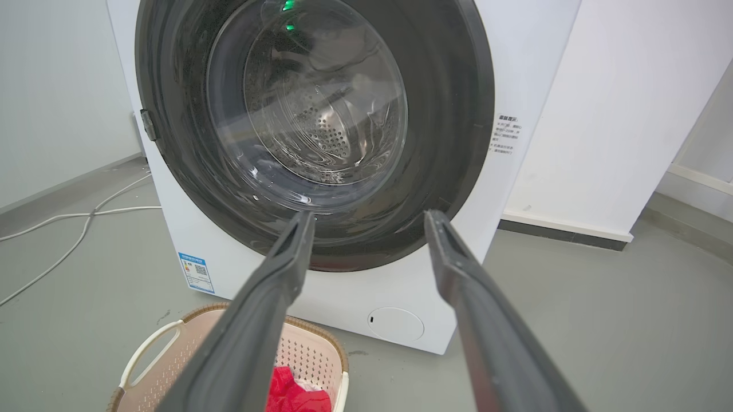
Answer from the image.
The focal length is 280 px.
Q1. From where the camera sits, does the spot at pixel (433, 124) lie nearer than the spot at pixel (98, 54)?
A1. Yep.

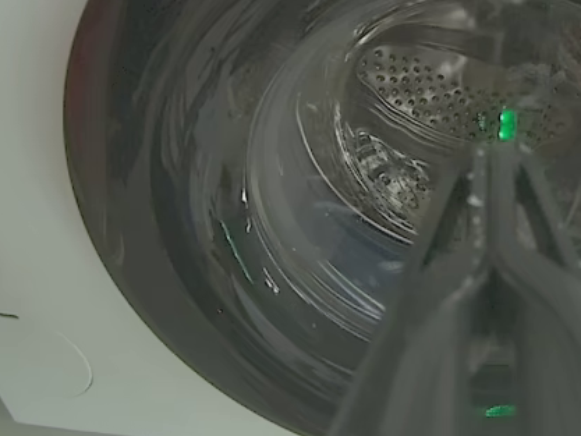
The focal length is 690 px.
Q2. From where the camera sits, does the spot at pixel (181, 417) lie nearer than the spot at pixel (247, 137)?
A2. Nope.

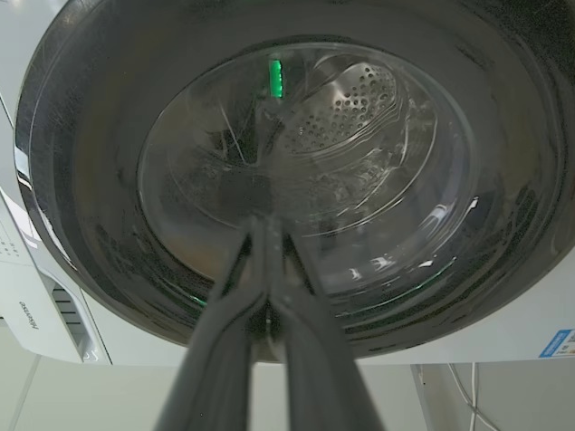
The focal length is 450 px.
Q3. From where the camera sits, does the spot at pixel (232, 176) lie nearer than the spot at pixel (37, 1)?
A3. Nope.

